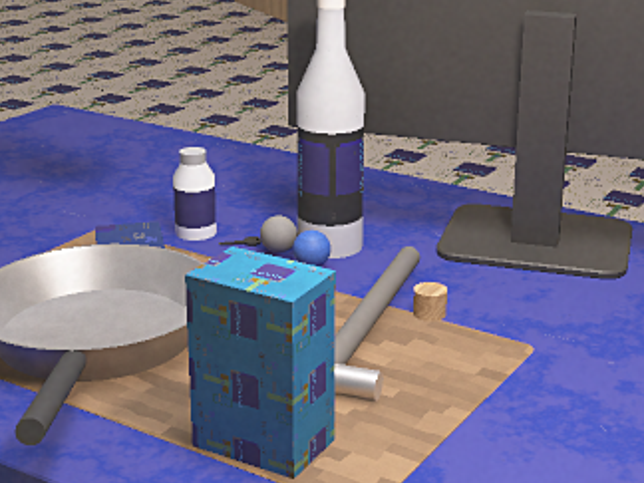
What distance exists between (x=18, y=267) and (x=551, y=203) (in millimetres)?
588

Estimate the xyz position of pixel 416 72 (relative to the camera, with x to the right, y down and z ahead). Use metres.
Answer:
(0.109, -0.196, 1.357)

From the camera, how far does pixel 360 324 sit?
1.150 m

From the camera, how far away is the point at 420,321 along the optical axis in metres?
1.208

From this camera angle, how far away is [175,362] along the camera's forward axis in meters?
1.131

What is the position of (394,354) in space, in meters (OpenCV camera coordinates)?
(0.070, 0.109, 1.142)

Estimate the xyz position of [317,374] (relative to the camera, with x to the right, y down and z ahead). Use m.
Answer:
(-0.004, 0.106, 0.951)

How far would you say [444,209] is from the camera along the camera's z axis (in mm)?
1498

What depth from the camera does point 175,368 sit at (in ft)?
3.676

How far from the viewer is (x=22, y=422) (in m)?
0.898

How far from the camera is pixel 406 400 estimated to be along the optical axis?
1063mm

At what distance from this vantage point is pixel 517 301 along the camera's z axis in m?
1.251

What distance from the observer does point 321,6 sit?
1271 mm
